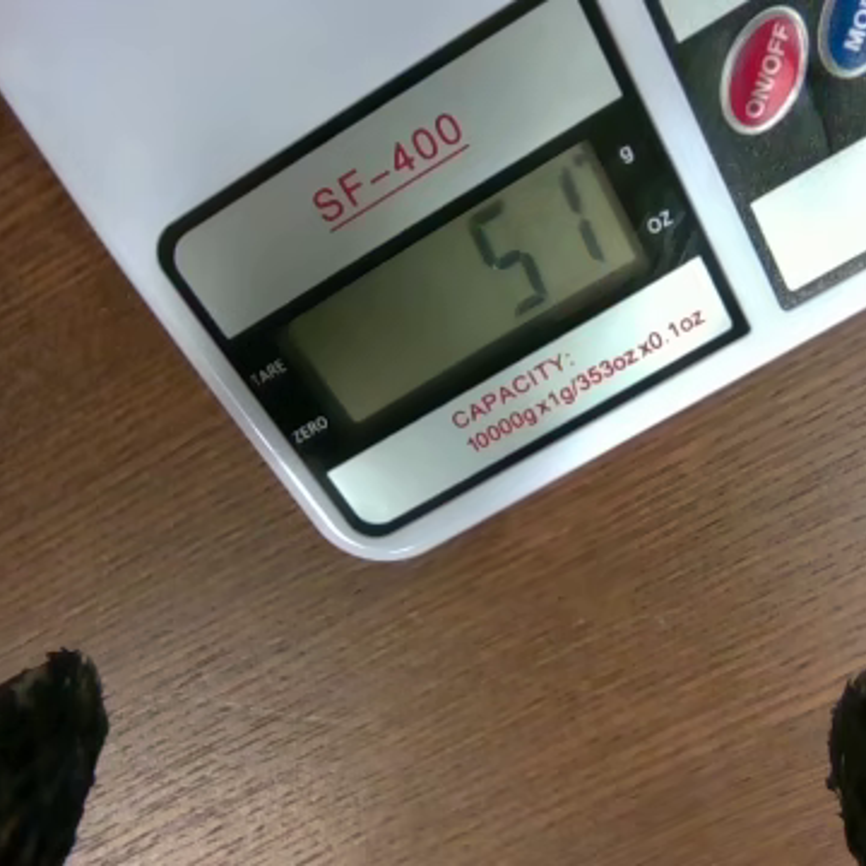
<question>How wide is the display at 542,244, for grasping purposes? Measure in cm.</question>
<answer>1.7cm</answer>
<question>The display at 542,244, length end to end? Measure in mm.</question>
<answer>50mm</answer>
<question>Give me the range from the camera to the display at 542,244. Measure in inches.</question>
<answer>4.4in</answer>
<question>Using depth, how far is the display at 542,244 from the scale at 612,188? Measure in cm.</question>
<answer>1.2cm</answer>
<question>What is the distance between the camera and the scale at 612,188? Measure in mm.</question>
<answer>109mm</answer>
